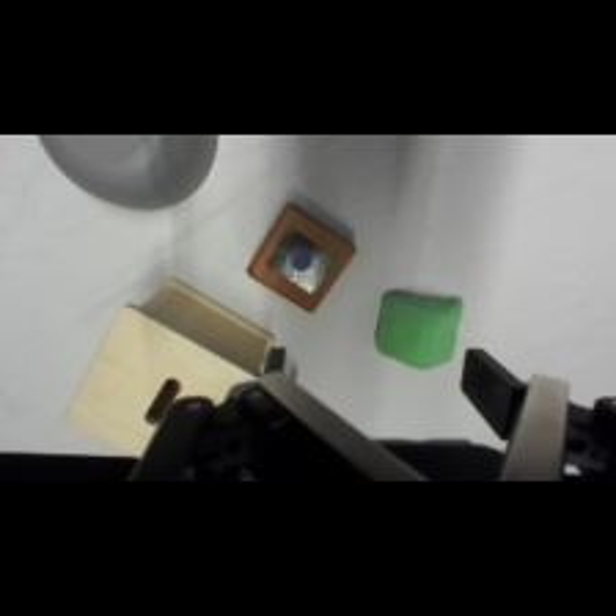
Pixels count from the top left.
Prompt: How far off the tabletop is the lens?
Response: Roughly 0.398 meters

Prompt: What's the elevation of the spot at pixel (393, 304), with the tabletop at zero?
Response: Roughly 0.024 meters

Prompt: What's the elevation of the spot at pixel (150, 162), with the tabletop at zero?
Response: Roughly 0.051 meters

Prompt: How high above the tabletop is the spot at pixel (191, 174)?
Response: Roughly 0.022 meters

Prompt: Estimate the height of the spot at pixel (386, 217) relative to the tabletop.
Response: Roughly 0.000 meters

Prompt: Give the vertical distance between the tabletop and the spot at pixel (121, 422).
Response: Roughly 0.108 meters

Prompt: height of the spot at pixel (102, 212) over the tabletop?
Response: Roughly 0.000 meters

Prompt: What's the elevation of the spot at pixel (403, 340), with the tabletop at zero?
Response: Roughly 0.036 meters

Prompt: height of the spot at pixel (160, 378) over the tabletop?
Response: Roughly 0.107 meters

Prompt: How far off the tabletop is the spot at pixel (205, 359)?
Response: Roughly 0.105 meters

